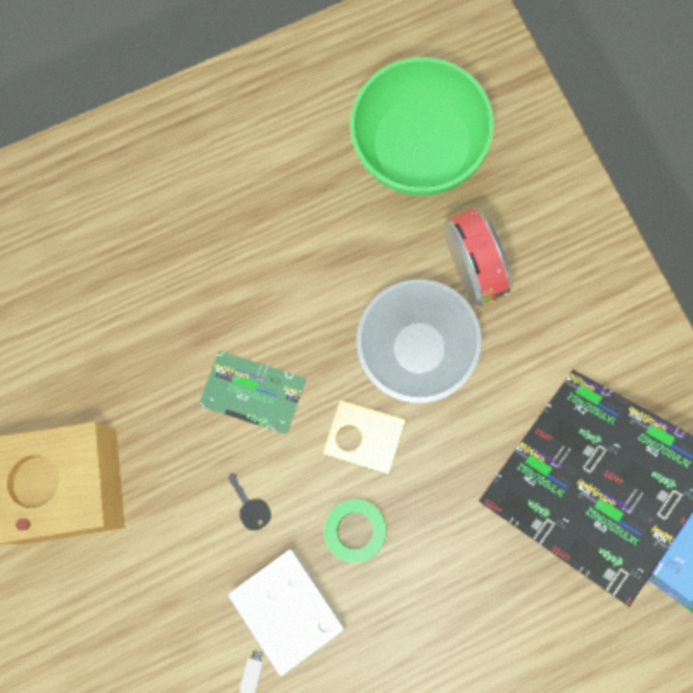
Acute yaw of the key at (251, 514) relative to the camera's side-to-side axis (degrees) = 58
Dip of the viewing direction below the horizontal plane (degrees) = 79
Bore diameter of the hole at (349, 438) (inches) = 1
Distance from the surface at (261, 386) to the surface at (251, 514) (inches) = 4
